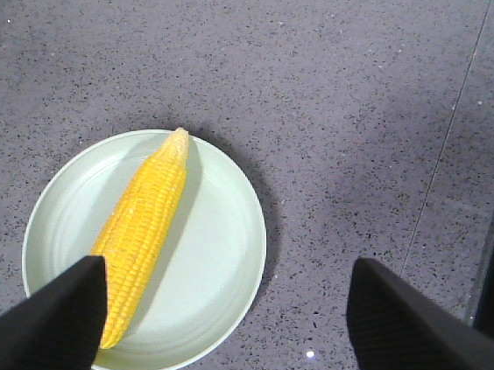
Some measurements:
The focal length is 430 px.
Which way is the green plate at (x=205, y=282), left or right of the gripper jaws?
Left.
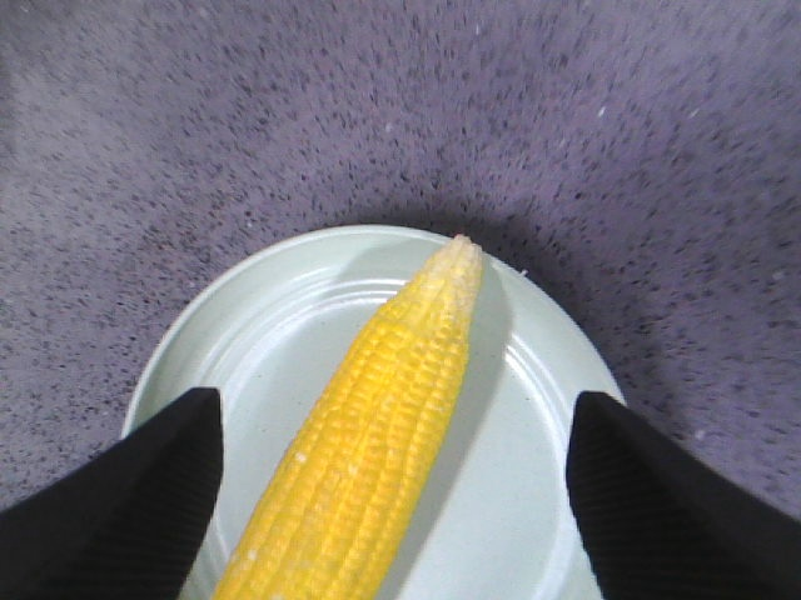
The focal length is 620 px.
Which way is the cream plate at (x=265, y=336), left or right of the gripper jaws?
Left.
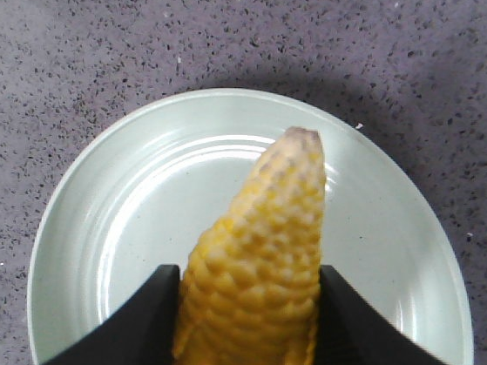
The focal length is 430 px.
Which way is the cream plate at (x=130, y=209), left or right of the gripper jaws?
Left.
